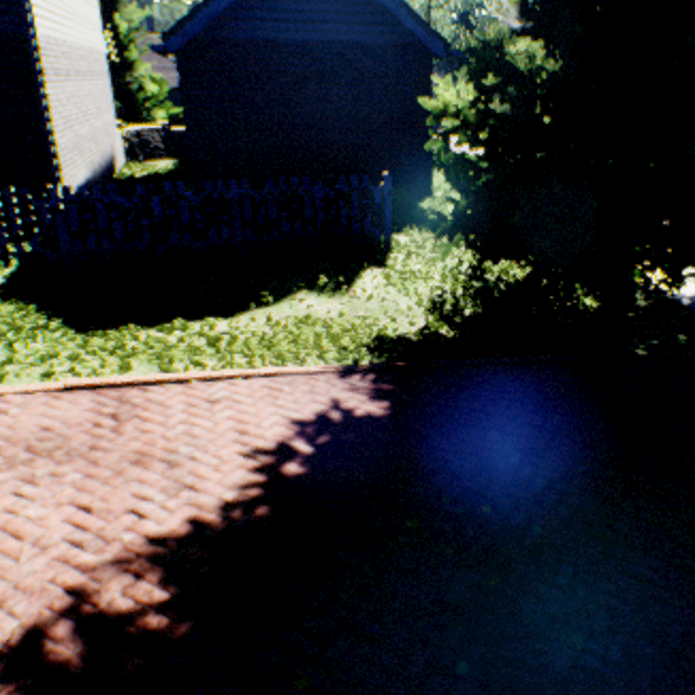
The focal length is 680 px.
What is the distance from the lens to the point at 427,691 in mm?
4192

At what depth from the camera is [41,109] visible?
1357 centimetres

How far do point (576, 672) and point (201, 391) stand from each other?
520cm

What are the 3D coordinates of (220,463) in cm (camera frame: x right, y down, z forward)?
(-111, 106, 668)

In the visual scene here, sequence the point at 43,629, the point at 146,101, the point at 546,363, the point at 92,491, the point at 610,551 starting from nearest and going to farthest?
the point at 43,629 < the point at 610,551 < the point at 92,491 < the point at 546,363 < the point at 146,101

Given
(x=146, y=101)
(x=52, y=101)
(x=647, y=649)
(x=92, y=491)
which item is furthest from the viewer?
(x=146, y=101)

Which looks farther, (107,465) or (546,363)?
(546,363)

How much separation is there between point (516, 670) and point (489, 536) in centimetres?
141

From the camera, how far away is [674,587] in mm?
5058

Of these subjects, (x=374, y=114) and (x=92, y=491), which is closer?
(x=92, y=491)

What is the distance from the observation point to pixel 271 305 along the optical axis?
36.6 ft

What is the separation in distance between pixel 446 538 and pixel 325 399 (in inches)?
110

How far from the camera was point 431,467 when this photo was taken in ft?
21.8

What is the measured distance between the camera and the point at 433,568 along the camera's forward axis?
207 inches

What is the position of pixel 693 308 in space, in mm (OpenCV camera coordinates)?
(6777, -760, 12354)

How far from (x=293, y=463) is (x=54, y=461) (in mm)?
2088

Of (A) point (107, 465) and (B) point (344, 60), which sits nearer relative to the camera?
(A) point (107, 465)

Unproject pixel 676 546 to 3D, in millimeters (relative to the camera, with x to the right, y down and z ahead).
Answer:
(2827, 1705, 5538)

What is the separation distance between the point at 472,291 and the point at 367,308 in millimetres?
1904

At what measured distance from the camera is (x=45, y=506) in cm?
605

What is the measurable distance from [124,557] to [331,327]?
5.69 metres

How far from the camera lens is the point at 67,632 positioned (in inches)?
187

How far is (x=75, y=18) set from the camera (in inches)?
689
